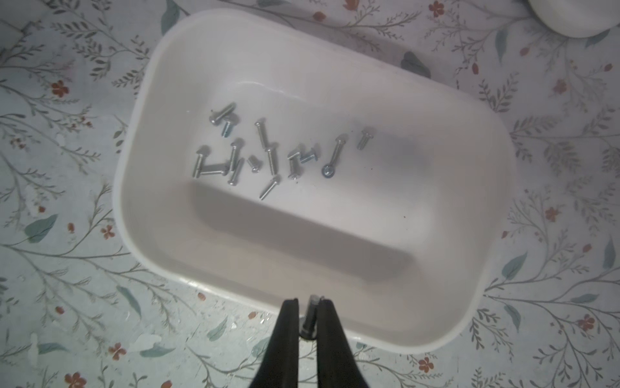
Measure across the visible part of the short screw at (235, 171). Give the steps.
Actual span ~ 2.4 cm
Endpoints: (231, 185), (240, 158)
Apparent span = sqrt((240 - 231)**2 + (185 - 158)**2) = 28 px
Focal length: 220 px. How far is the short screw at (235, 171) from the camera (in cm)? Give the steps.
Depth = focal length * actual span / apparent span = 220 * 2.4 / 28 = 18.9 cm
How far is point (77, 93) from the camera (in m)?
0.20
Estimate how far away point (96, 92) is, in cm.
20.1
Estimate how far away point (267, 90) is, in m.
0.20
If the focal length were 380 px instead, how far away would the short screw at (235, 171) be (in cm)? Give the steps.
Depth = focal length * actual span / apparent span = 380 * 2.4 / 28 = 32.6 cm
